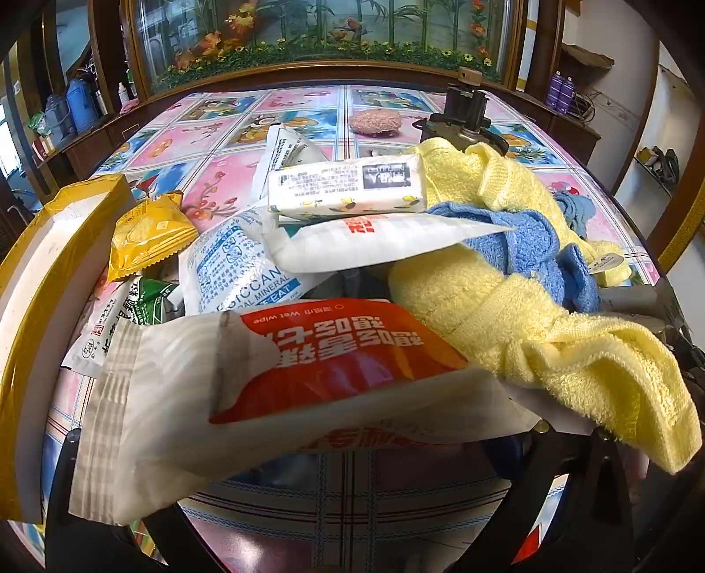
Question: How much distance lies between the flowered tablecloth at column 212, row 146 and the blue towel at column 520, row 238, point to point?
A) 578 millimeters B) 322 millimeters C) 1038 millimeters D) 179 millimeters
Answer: B

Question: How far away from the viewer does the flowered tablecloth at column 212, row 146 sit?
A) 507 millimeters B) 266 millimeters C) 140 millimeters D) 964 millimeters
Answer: B

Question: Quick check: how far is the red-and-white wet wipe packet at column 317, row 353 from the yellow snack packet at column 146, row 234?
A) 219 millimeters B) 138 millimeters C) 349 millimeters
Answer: B

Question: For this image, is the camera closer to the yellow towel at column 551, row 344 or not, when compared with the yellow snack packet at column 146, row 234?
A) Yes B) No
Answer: A

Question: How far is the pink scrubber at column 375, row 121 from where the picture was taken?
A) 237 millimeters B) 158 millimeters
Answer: A

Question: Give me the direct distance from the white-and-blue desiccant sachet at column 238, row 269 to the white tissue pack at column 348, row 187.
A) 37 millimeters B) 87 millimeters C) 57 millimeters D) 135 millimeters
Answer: C

